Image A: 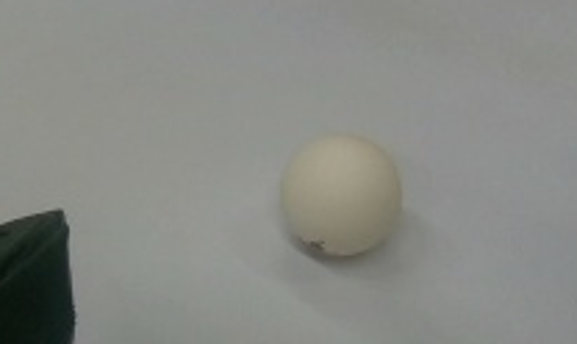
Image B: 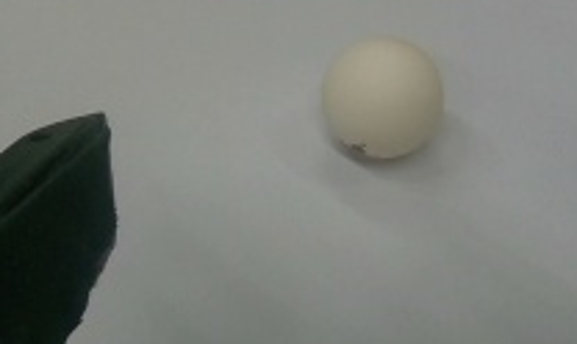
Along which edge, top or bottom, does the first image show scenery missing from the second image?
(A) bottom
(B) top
B
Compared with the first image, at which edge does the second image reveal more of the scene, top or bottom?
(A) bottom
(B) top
A
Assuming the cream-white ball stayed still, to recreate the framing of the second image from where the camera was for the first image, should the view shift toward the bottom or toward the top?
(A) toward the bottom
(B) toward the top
A
